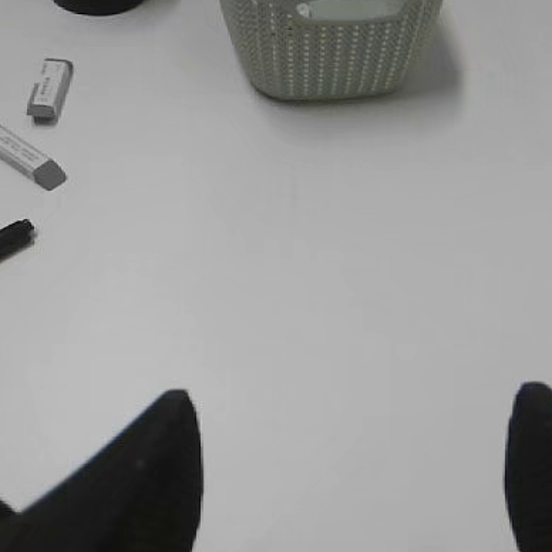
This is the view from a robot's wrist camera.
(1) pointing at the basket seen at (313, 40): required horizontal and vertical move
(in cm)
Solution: Left: 2.1 cm, then up: 3.7 cm
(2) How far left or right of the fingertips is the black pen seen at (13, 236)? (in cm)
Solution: Left: 19.0 cm
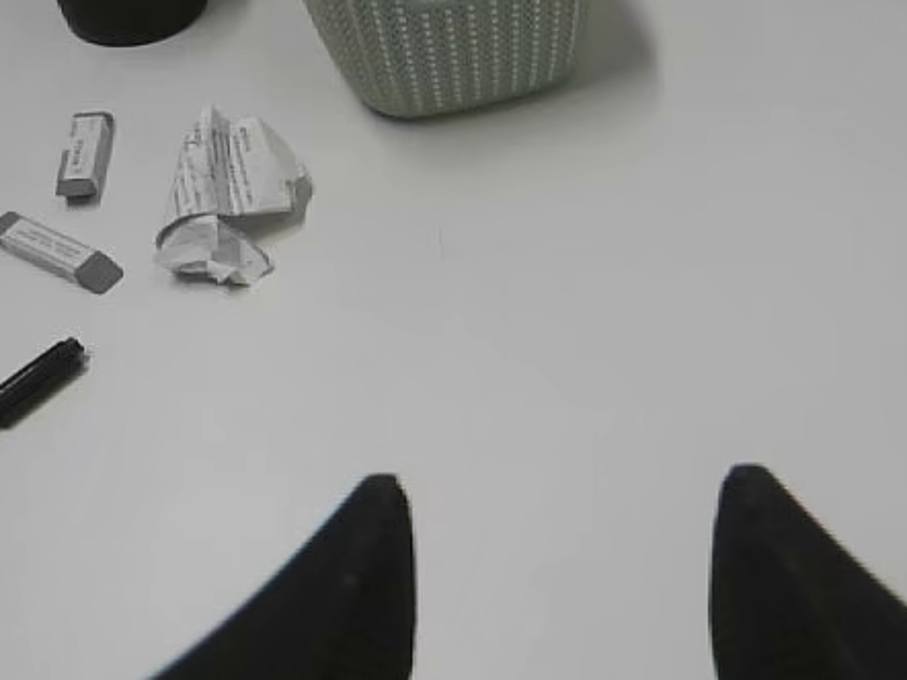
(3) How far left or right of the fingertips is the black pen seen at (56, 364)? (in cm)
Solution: Left: 20.1 cm
